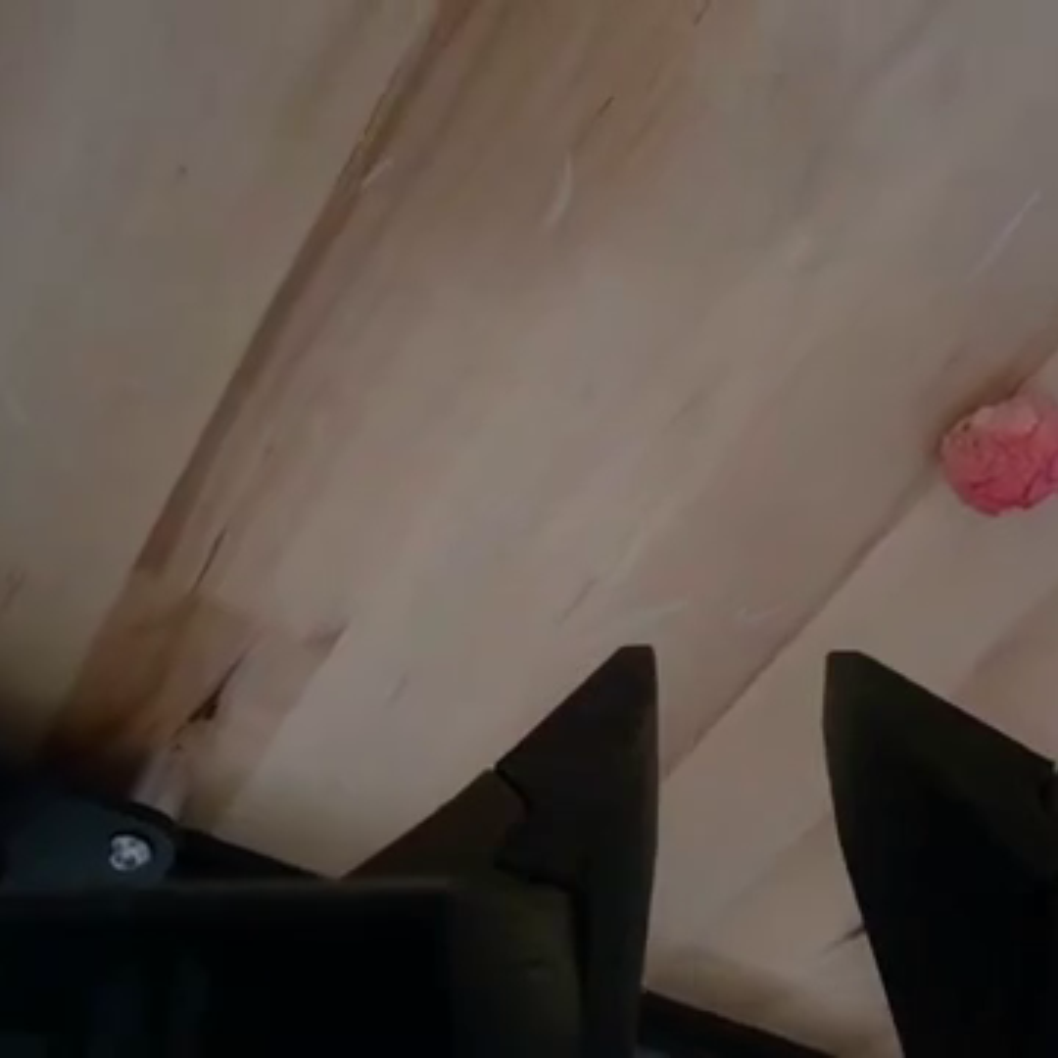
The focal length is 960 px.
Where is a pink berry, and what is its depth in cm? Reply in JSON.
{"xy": [1012, 456], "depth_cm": 19.4}
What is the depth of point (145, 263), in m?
0.172
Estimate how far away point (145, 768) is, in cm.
22.9
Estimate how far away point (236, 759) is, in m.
0.231
